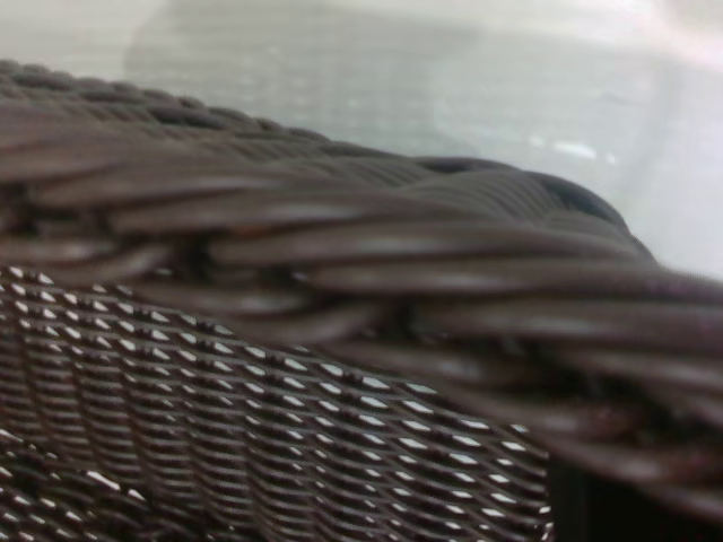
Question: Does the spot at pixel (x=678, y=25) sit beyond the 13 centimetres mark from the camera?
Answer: Yes.

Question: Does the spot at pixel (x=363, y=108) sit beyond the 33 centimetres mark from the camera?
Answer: No.

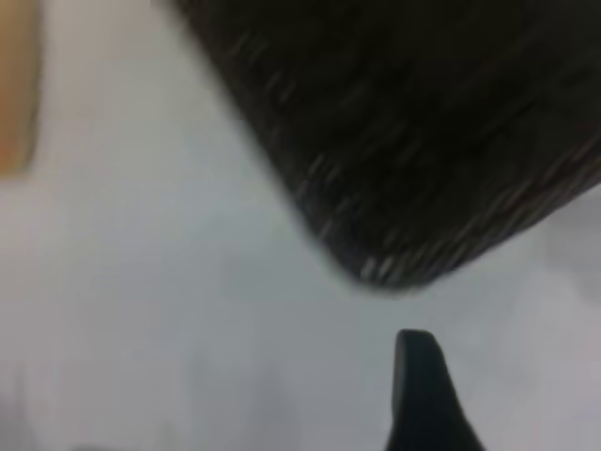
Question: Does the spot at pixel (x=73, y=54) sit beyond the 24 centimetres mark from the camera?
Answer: Yes.

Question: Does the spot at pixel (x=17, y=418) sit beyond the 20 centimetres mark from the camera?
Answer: Yes.

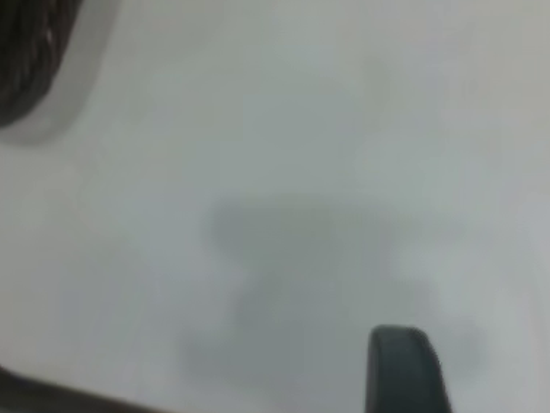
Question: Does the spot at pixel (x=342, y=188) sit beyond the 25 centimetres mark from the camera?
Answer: Yes.

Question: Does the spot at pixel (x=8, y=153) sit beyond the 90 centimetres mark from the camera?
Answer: No.

